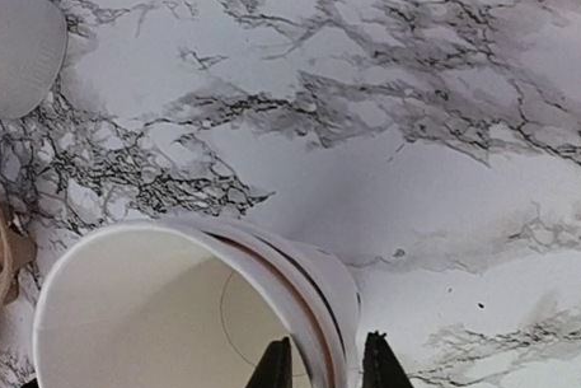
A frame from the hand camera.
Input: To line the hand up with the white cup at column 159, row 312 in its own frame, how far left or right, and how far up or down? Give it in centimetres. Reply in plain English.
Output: To line the gripper up with the white cup at column 159, row 312 in its own frame, it should move 6.1 centimetres to the left and 3.5 centimetres down.
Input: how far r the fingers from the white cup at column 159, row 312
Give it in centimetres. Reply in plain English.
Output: From the end effector fingertips to the white cup at column 159, row 312 it is 8.2 centimetres.
